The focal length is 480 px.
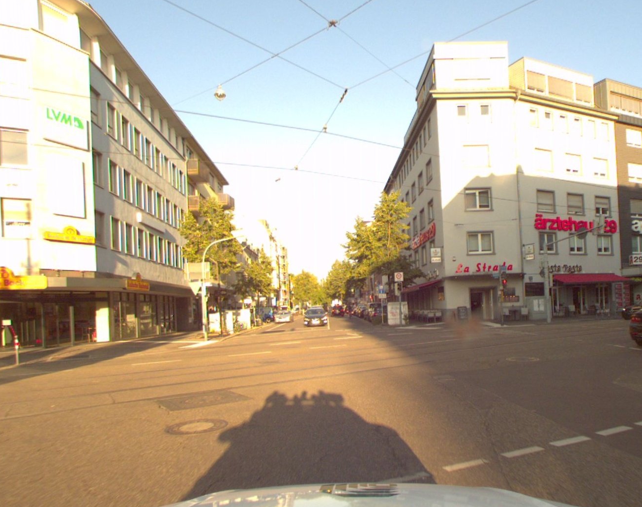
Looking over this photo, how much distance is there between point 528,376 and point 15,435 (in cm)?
815

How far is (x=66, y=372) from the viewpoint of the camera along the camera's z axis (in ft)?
42.7

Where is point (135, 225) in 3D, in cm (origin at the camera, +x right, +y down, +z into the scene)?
(-1099, -153, 2984)

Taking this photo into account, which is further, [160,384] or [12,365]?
[12,365]

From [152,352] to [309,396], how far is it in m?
13.5

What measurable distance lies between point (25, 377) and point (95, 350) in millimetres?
8901

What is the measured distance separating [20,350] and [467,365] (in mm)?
19578

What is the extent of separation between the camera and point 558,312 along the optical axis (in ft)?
113

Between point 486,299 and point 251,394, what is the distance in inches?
1195

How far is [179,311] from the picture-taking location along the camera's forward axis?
3948 centimetres

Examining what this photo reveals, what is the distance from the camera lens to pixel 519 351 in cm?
1259

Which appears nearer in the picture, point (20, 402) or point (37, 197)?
point (20, 402)

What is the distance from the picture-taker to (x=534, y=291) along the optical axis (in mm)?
33239

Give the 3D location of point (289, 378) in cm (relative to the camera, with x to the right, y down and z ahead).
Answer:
(-62, 257, 973)

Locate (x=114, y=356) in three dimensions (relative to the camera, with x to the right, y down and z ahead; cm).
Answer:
(-781, 394, 1851)

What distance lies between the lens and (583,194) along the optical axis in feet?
120

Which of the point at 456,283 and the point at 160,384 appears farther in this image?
the point at 456,283

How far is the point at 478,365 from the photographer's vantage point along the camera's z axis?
10.2m

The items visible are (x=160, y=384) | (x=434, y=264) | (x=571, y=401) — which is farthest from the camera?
(x=434, y=264)

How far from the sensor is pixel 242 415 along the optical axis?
6379 mm

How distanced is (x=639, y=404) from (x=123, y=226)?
26978mm

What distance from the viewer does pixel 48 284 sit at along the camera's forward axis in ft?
67.0

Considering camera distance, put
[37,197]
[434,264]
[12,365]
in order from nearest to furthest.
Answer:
[12,365] → [37,197] → [434,264]
